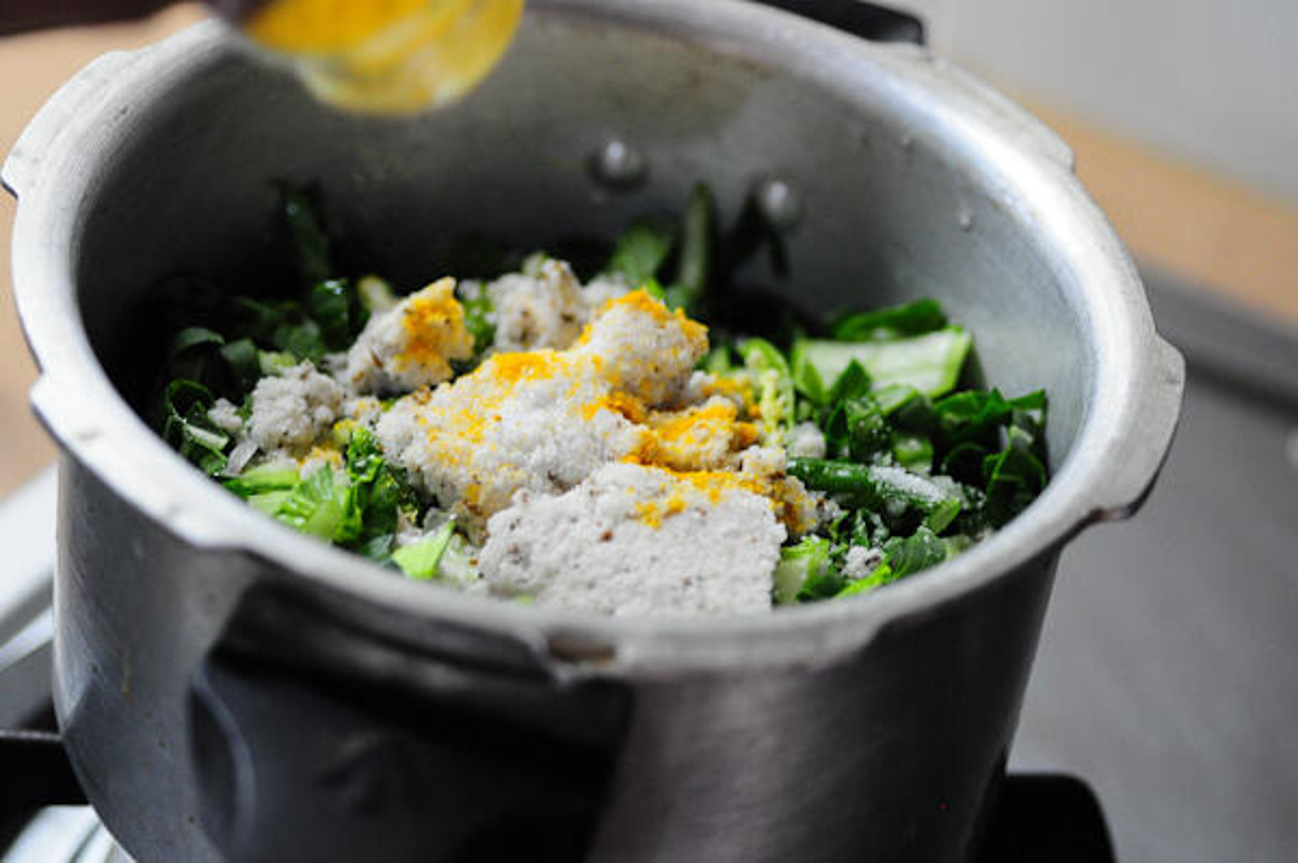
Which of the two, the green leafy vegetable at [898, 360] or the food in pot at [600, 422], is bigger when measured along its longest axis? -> food in pot
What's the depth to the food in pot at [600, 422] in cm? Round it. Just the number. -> 37
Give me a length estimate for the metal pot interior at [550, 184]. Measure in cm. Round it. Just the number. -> 19
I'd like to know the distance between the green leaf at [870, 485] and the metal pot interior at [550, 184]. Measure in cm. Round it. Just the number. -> 11
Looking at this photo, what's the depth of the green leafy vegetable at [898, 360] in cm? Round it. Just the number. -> 43
